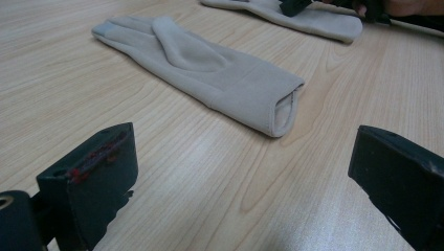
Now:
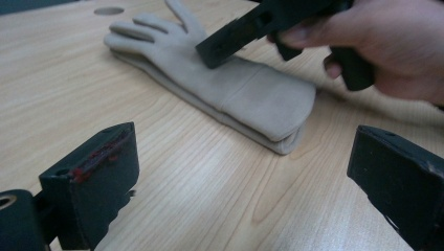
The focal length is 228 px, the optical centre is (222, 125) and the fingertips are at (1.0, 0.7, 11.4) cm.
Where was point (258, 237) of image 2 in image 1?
[245, 227]
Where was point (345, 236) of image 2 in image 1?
[334, 224]
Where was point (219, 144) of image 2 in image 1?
[207, 131]
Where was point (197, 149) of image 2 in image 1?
[184, 136]
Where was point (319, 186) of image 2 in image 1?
[310, 173]
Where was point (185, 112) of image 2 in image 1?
[173, 98]
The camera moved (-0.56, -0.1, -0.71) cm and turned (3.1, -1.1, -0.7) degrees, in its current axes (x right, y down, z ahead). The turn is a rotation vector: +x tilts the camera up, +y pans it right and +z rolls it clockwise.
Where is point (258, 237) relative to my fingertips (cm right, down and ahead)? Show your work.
Same point in image 1: (245, 227)
Lens distortion: small
Corrected for the turn = (245, 227) rotated by (-3.1, 1.1, 0.7) degrees = (249, 243)
Parallax in x = 249 − 258 = -9 px, too small to triangulate
Depth by eye ≈ 12.7 cm
Right of the camera = (x − centre x) × depth / focal length = (258 − 222) × 12.7 / 228 = 2.0 cm
Down from the camera = (y − centre y) × depth / focal length = (237 − 125) × 12.7 / 228 = 6.2 cm
From the fingertips = (right, down, depth) − fingertips = (2.0, 6.2, 12.7) − (1.0, 0.7, 11.4) = (1.0, 5.5, 1.3) cm
Between the fingers? no
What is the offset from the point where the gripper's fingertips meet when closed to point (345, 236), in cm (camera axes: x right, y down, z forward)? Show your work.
Same point in image 1: (334, 224)
Lens distortion: small
Corrected for the turn = (334, 224) rotated by (-3.1, 1.1, 0.7) degrees = (341, 242)
Parallax in y = 242 − 236 = 6 px, too small to triangulate
Depth by eye ≈ 13.0 cm
Right of the camera = (x − centre x) × depth / focal length = (345 − 222) × 13.0 / 228 = 7.0 cm
Down from the camera = (y − centre y) × depth / focal length = (236 − 125) × 13.0 / 228 = 6.3 cm
From the fingertips = (right, down, depth) − fingertips = (7.0, 6.3, 13.0) − (1.0, 0.7, 11.4) = (6.0, 5.6, 1.6) cm
Between the fingers? no
